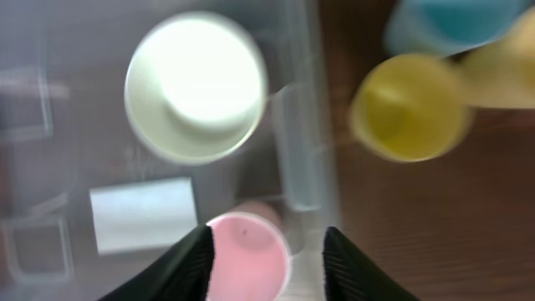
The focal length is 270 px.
Camera frame question: should the TCP go up or down to point at the blue cup?
up

Camera frame question: should the TCP go up or down to point at the white bowl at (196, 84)?
up

How far does the arm still need to advance before the fingertips are even with the white bowl?
approximately 20.9 centimeters

What lateral correction lines the TCP up with the blue cup?
right by 12.8 centimeters

With 26 centimeters more along my pointing direction, would I still be short of the blue cup? Reply YES or NO.
NO

Can you see if the white bowl is left of the fingertips? Reply YES or NO.
YES

